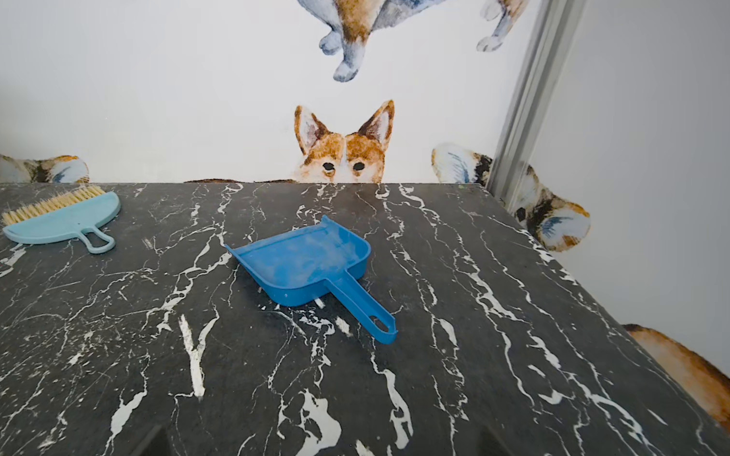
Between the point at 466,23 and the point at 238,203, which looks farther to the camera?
the point at 466,23

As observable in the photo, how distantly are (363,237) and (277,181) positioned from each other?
21.4 cm

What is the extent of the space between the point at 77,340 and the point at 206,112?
1.112 ft

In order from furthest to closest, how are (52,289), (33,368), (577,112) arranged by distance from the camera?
1. (577,112)
2. (52,289)
3. (33,368)

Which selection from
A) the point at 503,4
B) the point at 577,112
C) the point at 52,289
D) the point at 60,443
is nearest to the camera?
the point at 60,443

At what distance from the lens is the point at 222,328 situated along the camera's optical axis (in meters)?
0.246

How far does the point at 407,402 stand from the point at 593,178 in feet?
1.071

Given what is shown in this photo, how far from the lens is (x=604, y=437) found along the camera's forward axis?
21.1 centimetres

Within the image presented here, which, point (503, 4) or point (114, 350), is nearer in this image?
point (114, 350)

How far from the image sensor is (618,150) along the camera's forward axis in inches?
14.66

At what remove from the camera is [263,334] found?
0.246 meters

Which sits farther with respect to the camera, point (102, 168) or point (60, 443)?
point (102, 168)

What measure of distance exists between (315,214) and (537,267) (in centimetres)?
25.4

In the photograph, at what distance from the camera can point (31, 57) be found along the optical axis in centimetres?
39.6

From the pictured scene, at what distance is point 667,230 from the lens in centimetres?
32.3

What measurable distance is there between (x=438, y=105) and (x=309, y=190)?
21.8cm

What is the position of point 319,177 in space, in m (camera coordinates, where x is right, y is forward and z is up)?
(-0.078, 0.526, 0.075)

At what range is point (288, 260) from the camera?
32.3cm

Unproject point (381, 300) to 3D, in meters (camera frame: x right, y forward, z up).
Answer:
(0.013, 0.294, -0.061)

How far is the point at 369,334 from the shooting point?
0.259 metres

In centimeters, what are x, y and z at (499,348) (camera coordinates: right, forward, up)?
(10.2, 26.1, -8.8)

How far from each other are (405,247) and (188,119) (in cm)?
36.0

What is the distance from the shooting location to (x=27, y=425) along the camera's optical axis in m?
0.166
